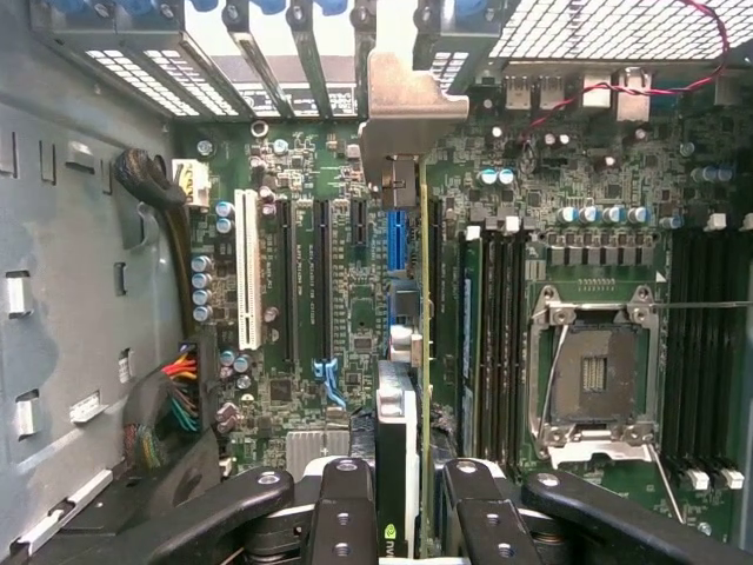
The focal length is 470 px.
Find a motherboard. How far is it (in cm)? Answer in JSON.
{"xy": [579, 230], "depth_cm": 26.3}
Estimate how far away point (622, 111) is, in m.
0.229
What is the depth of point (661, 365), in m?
0.272
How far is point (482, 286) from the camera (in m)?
0.262
